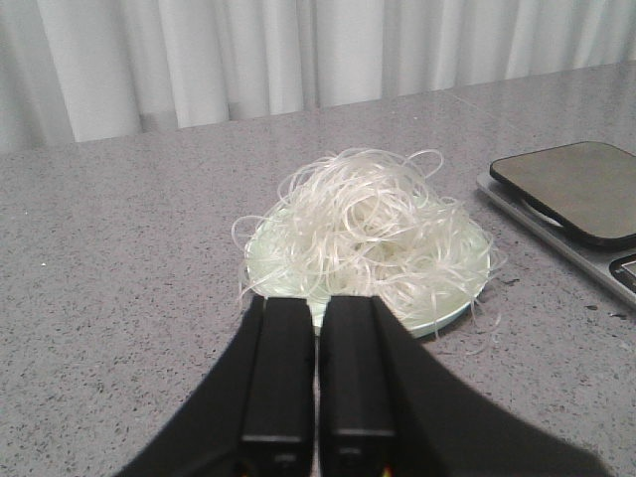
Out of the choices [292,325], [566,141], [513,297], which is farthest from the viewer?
[566,141]

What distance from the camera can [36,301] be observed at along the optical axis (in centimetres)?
37.1

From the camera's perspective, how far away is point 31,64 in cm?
61.8

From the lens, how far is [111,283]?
385mm

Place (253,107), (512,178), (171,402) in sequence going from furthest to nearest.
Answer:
(253,107), (512,178), (171,402)

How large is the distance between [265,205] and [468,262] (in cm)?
20.8

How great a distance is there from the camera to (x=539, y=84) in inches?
30.08

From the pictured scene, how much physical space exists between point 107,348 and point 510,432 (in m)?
0.314

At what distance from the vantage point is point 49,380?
0.306 meters

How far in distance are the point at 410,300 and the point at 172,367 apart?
157mm

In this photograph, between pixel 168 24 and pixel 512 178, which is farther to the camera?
pixel 168 24

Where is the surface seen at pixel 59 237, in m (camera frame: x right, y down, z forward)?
(-0.236, 0.019, 0.447)

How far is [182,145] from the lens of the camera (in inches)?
24.33

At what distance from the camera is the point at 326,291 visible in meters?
0.326

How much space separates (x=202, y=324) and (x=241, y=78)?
446 millimetres

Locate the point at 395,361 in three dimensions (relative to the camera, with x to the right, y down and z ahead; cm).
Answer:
(1.3, 2.5, 8.4)

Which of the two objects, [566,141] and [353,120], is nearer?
[566,141]

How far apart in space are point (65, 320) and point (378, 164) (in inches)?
9.86

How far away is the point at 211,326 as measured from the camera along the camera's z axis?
0.340 m

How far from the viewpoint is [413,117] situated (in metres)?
0.669

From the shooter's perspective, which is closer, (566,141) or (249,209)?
(249,209)

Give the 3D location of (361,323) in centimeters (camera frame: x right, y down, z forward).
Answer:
(0.9, 2.3, 10.5)

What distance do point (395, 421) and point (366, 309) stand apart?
3.5 cm
